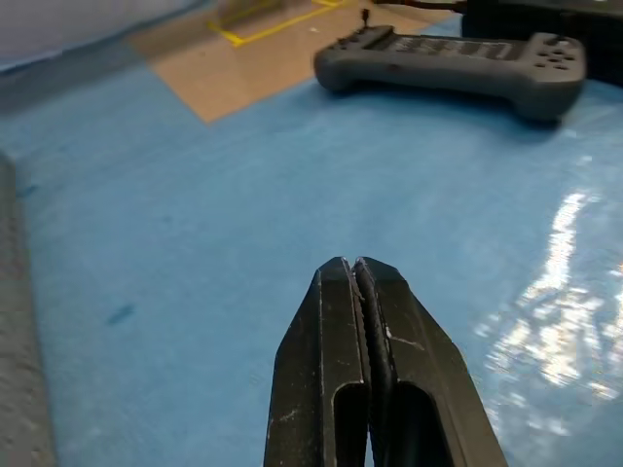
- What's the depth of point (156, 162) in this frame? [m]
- ~0.310 m
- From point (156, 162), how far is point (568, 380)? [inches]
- ~11.7 in
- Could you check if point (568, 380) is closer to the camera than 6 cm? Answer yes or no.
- no
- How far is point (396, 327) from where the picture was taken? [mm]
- ~69 mm
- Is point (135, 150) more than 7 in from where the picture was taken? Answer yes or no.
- yes
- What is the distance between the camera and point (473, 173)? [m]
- ~0.244 m
